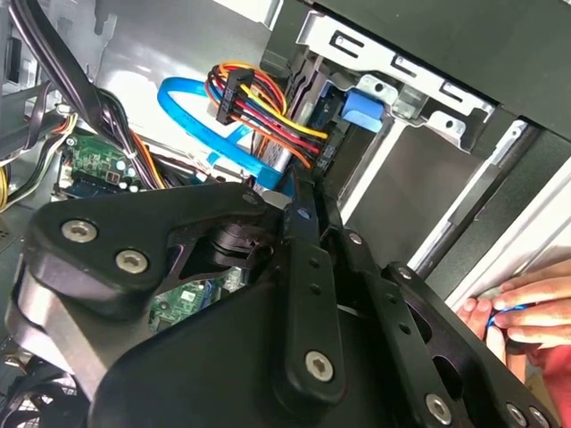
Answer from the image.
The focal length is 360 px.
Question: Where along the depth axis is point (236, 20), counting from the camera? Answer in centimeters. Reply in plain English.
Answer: Measured from the camera, point (236, 20) is 27.0 centimeters away.

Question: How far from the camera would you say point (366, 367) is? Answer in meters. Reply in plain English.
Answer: The camera sees point (366, 367) at a depth of 0.077 meters.

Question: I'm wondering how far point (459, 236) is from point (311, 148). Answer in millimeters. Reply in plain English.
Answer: The Euclidean distance from point (311, 148) to point (459, 236) measures 80 millimeters.

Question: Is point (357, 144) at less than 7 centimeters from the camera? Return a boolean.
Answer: False

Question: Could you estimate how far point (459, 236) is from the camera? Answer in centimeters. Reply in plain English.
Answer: The range from the camera to point (459, 236) is 16.4 centimeters.

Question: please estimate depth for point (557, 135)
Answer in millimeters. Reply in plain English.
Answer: Along the camera's viewing axis, point (557, 135) is 141 millimeters out.

